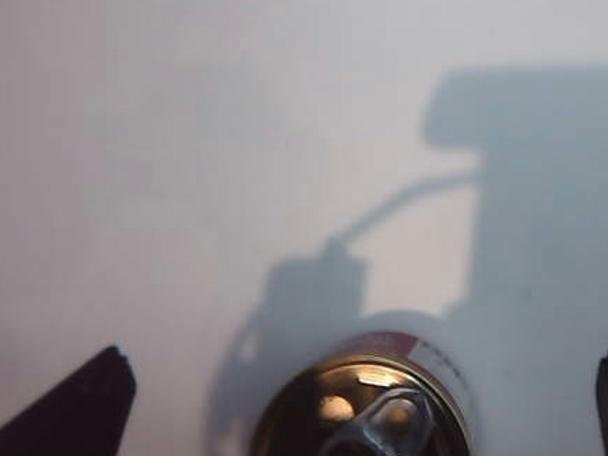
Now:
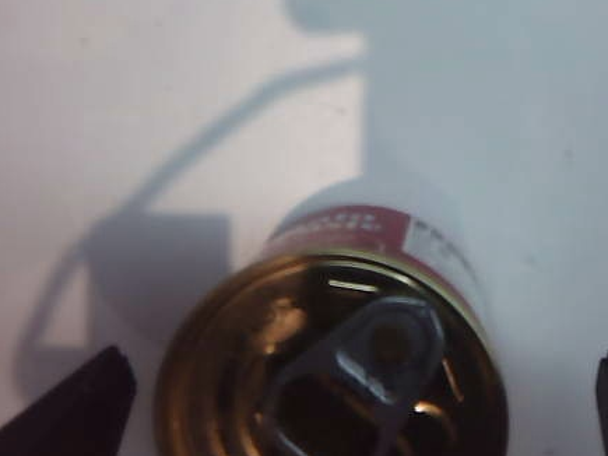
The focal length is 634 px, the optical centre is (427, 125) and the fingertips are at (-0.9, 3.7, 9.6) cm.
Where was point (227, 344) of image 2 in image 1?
[294, 421]
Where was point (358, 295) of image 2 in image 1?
[379, 389]
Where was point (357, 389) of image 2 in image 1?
[376, 452]
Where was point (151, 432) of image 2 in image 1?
out of view
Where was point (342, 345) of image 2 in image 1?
[366, 422]
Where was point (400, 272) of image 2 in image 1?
[404, 371]
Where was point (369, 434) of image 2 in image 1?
out of view
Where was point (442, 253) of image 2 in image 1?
[438, 363]
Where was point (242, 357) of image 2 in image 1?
[303, 430]
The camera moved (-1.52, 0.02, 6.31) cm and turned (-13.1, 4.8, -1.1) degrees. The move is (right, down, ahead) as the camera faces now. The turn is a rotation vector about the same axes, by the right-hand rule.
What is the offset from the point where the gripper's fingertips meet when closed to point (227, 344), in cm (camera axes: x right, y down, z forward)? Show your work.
In image 1: (294, 421)
Lens distortion: small
Without the rotation = (294, 421) rotated by (13.1, -4.8, 1.1) degrees = (245, 260)
Shift in y = 260 − 344 = -84 px
Pixels from centre = 260 − 125 = 135 px
Depth = (focal length × move down − pixels from centre × move ahead) ÷ shift = (634 × 0.02 − 135 × 6.31) ÷ (-84) = (12.68 − 851.85) ÷ (-84) = -839.17 ÷ (-84) = 10.0 cm
Right of the camera = (x − centre x) × depth ÷ focal length = (227 − 427) × 10.0 ÷ 634 = -3.2 cm
Down from the camera = (y − centre y) × depth ÷ focal length = (344 − 125) × 10.0 ÷ 634 = 3.5 cm
Offset = (right, down, depth) − fingertips = (-3.2, 3.5, 10.0) − (-0.9, 3.7, 9.6) = (-2.3, -0.2, 0.4) cm
Would the fingertips close on that exact spot? maybe
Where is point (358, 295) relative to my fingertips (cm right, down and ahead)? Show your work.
In image 1: (379, 389)
Lens distortion: small
Without the rotation = (379, 389) rotated by (13.1, -4.8, 1.1) degrees = (326, 231)
Shift in y = 231 − 295 = -64 px
Pixels from centre = 231 − 125 = 106 px
Depth = (focal length × move down − pixels from centre × move ahead) ÷ shift = (634 × 0.02 − 106 × 6.31) ÷ (-64) = (12.68 − 668.86) ÷ (-64) = -656.18 ÷ (-64) = 10.3 cm
Right of the camera = (x − centre x) × depth ÷ focal length = (358 − 427) × 10.3 ÷ 634 = -1.1 cm
Down from the camera = (y − centre y) × depth ÷ focal length = (295 − 125) × 10.3 ÷ 634 = 2.8 cm
Offset = (right, down, depth) − fingertips = (-1.1, 2.8, 10.3) − (-0.9, 3.7, 9.6) = (-0.2, -0.9, 0.7) cm
Would the fingertips close on that exact spot? maybe
